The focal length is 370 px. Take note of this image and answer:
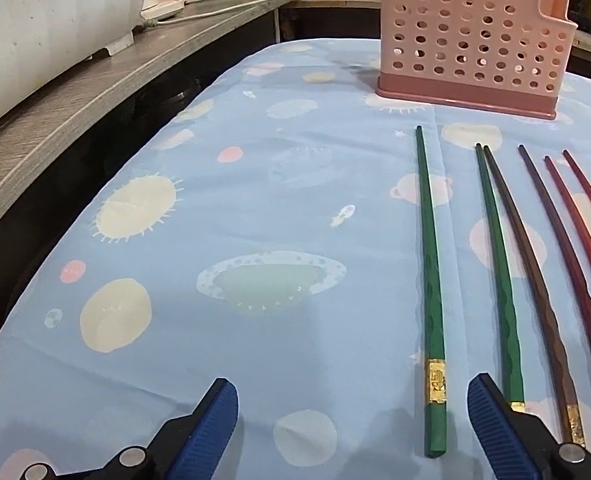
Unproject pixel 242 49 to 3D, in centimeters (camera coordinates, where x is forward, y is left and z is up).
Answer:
(61.7, 10.7, 34.9)

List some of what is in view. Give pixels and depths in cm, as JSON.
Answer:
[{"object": "blue planet-print tablecloth", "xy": [227, 201], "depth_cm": 23.5}, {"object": "pink perforated utensil holder", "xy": [470, 43], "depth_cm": 26.8}, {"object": "wooden shelf", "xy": [45, 129], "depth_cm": 23.1}]

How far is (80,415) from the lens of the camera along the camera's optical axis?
5.54 inches

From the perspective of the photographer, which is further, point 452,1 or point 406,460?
point 452,1

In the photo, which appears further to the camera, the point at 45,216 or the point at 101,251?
the point at 45,216

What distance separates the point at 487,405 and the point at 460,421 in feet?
0.131

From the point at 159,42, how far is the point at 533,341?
17.68 inches

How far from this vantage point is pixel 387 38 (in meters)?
0.295

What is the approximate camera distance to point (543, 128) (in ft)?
0.900

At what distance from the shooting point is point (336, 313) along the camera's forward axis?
166 millimetres

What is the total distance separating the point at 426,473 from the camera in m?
0.109

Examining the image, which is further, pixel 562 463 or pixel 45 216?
pixel 45 216

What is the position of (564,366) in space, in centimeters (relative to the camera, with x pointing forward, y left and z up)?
(12.5, -11.7, -5.3)

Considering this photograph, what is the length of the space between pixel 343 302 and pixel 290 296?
2.5cm

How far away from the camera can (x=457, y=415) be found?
123mm

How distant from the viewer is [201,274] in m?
0.192

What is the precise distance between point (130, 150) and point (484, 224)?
0.598 metres

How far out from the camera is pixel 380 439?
12.2 cm
